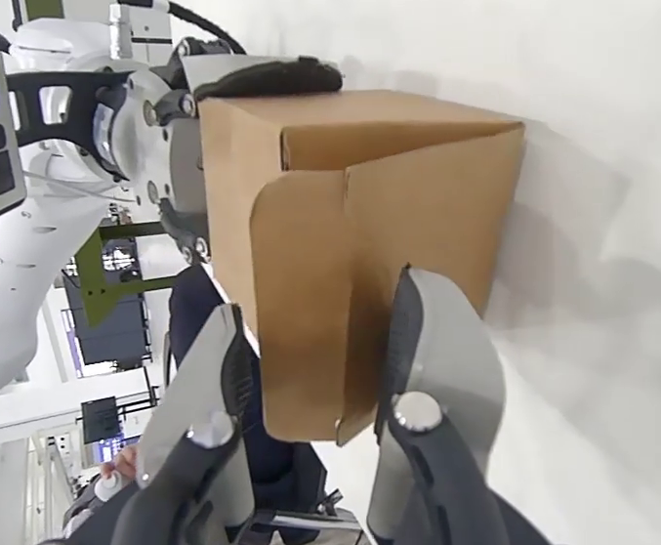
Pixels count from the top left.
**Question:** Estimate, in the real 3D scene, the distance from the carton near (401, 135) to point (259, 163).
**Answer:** 4.0 cm

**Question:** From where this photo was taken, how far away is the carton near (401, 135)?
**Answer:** 12.2 cm

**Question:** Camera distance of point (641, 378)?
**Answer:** 12.6 cm

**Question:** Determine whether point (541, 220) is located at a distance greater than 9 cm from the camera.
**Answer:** yes

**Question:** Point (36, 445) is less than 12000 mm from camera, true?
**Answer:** yes

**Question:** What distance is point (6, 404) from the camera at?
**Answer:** 578.5 cm

